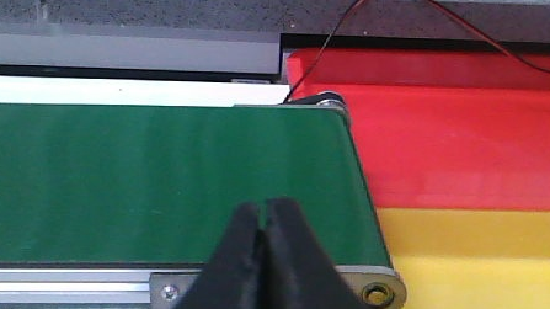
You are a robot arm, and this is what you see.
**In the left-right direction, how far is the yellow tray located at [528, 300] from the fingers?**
0.146m to the right

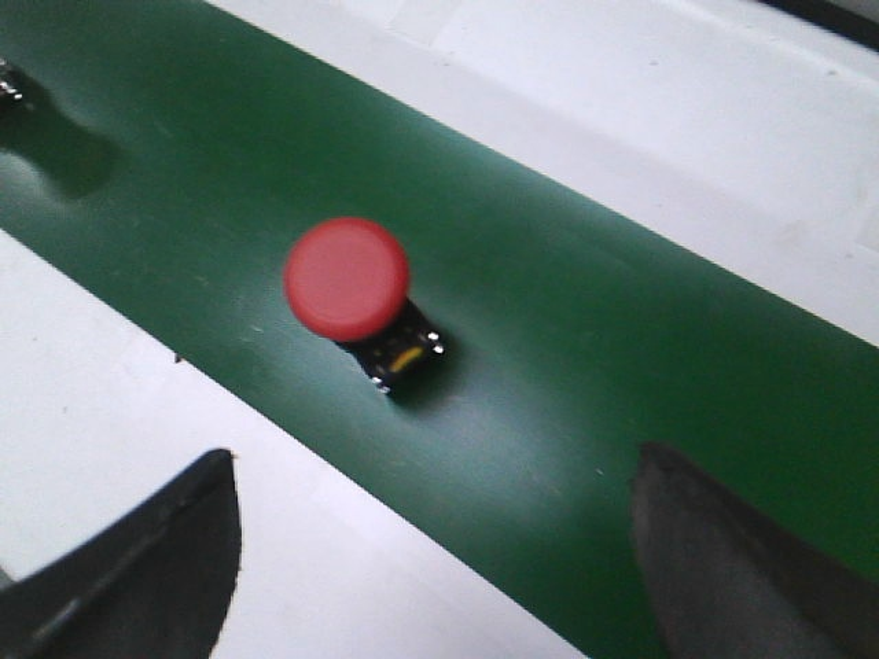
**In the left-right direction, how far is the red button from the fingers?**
0.030m to the left

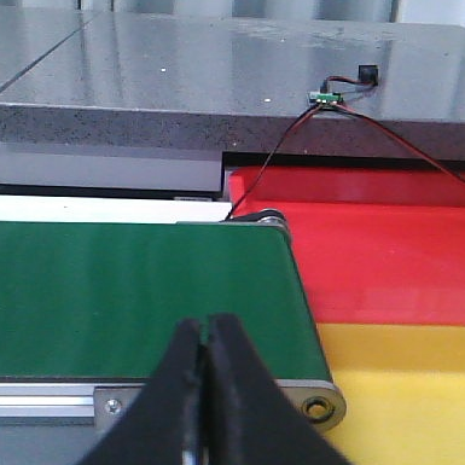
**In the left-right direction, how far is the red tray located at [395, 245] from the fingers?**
0.161m to the right

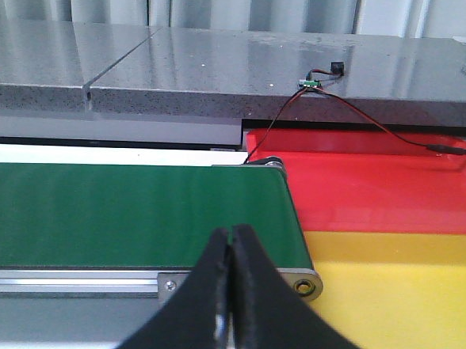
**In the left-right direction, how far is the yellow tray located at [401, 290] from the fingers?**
0.147m to the right

